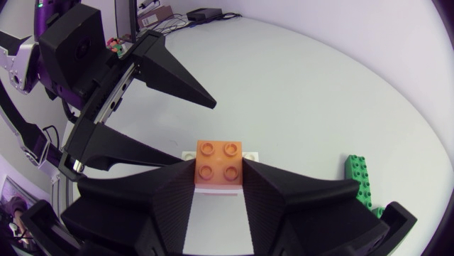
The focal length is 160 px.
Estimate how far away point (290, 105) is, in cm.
29.0
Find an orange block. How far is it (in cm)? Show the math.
Location: (220, 157)
Opposite edges: (218, 141), (218, 184)
Span in the image = 184 − 141 = 43 px
Physical span ≈ 2.9 cm
Depth = focal length × physical span / span in the image = 160 × 2.9 / 43 = 10.8 cm
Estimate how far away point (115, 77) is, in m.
0.111
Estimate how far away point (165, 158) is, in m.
0.105
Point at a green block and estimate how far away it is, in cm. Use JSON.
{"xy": [355, 162], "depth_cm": 16.8}
